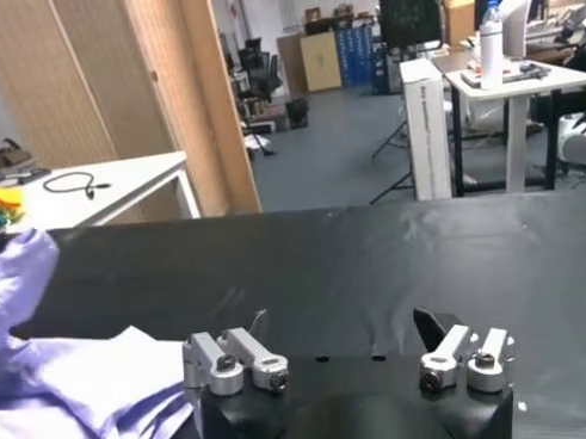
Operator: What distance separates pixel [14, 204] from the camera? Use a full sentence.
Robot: The estimated depth of pixel [14, 204] from the camera is 97.3cm.
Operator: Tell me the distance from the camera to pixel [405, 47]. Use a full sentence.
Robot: Pixel [405, 47] has a depth from the camera of 199.4cm.
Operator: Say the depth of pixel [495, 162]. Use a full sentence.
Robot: From the lens, pixel [495, 162] is about 272.4cm away.
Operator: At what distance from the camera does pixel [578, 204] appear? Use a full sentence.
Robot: The estimated depth of pixel [578, 204] from the camera is 49.1cm.
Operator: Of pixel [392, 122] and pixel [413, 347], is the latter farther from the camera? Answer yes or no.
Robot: No.
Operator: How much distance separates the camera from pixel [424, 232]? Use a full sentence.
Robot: From the look of it, pixel [424, 232] is 52.6cm from the camera.
